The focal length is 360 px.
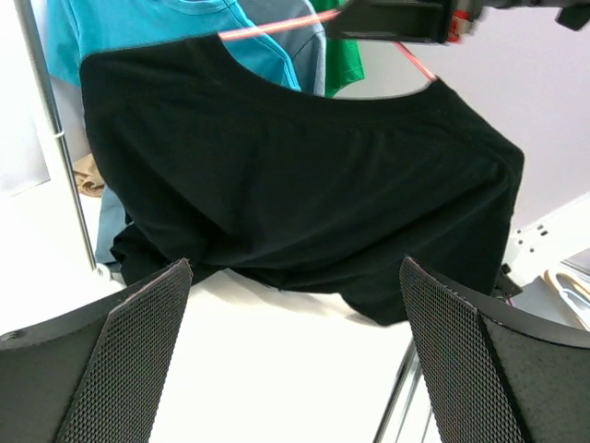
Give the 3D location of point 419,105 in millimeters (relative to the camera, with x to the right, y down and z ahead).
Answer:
(104, -101, 306)

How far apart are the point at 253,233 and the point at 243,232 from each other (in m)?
0.014

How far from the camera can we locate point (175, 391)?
1.462 feet

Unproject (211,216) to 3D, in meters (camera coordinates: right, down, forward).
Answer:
(-0.098, -0.009, 0.407)

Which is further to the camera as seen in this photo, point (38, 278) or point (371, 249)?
point (38, 278)

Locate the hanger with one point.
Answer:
(277, 26)

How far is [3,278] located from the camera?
0.513 m

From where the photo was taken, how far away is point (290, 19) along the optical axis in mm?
441

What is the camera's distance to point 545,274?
0.700 metres

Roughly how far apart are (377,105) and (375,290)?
0.883ft

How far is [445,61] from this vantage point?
0.673 m

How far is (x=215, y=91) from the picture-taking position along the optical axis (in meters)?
0.297

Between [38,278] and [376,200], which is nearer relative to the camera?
[376,200]

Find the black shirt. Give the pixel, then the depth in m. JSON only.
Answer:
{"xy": [305, 185], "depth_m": 0.362}

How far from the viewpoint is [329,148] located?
0.329 m

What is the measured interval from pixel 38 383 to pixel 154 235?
400mm

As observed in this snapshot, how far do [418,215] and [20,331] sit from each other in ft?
1.195

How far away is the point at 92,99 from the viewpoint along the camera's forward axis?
0.962 feet

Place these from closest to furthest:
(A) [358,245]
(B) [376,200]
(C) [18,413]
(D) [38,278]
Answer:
(C) [18,413]
(B) [376,200]
(A) [358,245]
(D) [38,278]
